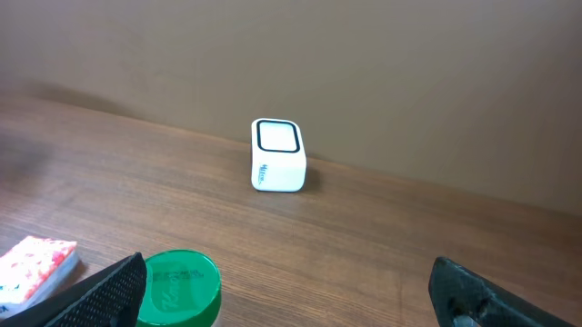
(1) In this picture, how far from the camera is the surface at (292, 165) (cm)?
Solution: Around 48cm.
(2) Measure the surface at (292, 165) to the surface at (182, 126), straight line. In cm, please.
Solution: I get 34cm.
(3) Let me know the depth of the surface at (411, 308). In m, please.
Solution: The camera is 0.32m from the surface at (411, 308).
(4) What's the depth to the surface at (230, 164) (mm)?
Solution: Estimated at 559mm.
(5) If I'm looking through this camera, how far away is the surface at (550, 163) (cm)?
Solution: Its depth is about 53cm.
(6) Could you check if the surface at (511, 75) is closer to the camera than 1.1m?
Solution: Yes
